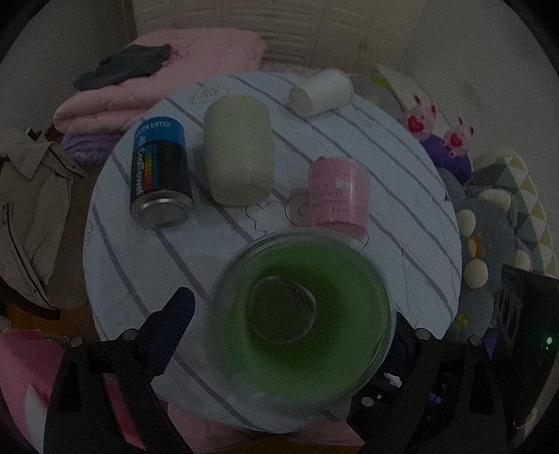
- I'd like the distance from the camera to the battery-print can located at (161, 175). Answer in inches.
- 6.4 inches
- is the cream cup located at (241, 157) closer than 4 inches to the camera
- nope
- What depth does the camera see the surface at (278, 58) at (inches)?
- 55.8 inches
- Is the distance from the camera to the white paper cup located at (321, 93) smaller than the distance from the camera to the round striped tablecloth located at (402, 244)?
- nope
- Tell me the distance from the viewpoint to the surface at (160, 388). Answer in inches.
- 5.5 inches
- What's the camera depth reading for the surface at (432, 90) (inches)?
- 38.2 inches
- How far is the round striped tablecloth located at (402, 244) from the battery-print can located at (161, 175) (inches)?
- 10.6 inches
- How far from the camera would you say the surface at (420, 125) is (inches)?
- 19.3 inches
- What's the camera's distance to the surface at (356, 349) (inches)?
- 3.1 inches
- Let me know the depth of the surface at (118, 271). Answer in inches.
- 6.9 inches
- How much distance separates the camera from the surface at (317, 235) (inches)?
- 3.1 inches
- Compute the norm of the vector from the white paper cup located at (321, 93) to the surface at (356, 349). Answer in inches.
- 12.3 inches
